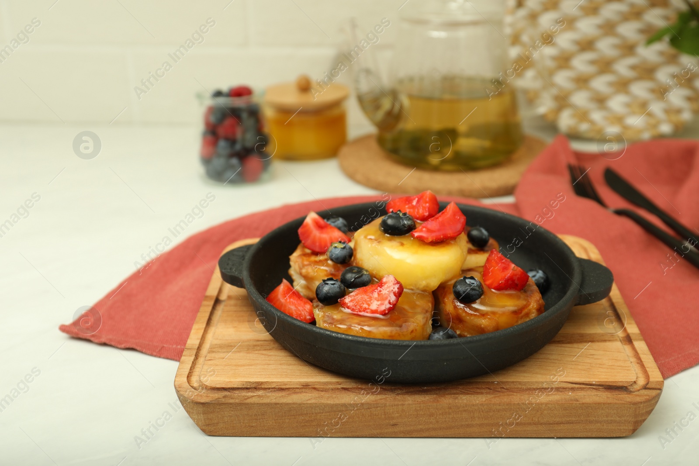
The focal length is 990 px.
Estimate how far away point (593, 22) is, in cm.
94.3
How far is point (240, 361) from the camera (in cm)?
63.0
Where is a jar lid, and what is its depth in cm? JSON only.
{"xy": [305, 95], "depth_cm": 95.2}
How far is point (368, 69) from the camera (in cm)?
92.4
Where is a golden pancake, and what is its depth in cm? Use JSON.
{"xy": [486, 307], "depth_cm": 63.3}
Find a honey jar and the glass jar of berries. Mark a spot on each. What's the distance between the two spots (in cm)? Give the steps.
Honey jar: pixel (306, 119), depth ≈ 96.8 cm
Glass jar of berries: pixel (235, 137), depth ≈ 90.1 cm
Difference in the image plane ≈ 6.6 cm
Depth difference = 96.8 - 90.1 = 6.7 cm
Straight-line distance = sqrt(difference in the image plane^2 + depth difference^2) = sqrt(6.6^2 + 6.7^2) = 9.4 cm
